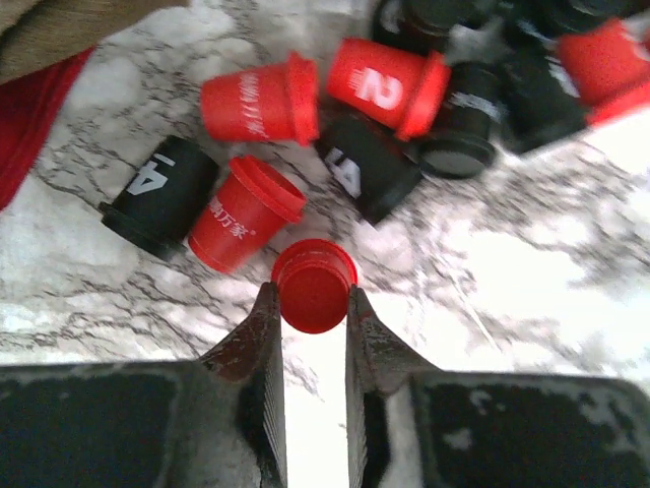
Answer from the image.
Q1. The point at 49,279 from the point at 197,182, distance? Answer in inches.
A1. 3.2

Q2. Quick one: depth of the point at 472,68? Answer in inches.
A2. 6.3

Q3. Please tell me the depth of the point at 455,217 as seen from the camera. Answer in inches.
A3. 7.5

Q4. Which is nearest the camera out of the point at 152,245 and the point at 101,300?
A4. point at 152,245

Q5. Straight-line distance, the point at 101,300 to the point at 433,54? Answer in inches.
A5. 6.8

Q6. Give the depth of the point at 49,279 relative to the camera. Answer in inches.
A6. 6.7

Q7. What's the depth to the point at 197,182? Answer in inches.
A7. 6.0

